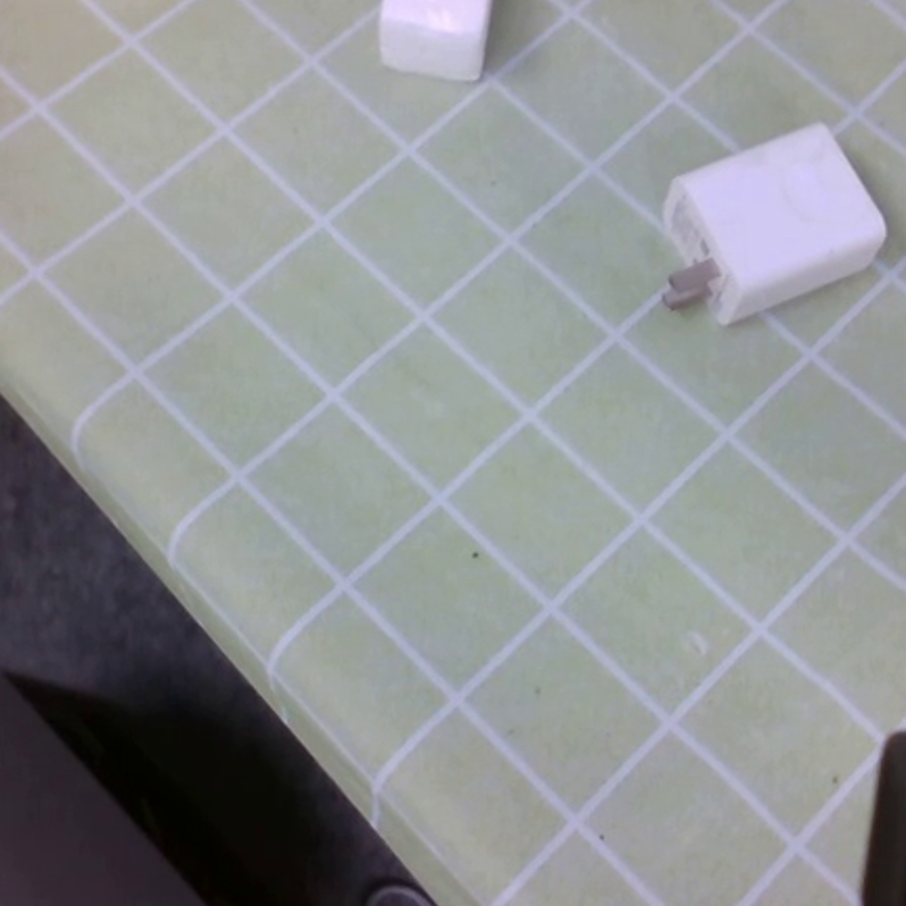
From the image, the width of the white charger near column 777, row 221 is estimated at 5.7 centimeters.
The camera sees the white charger near column 777, row 221 at a depth of 38.5 centimeters.
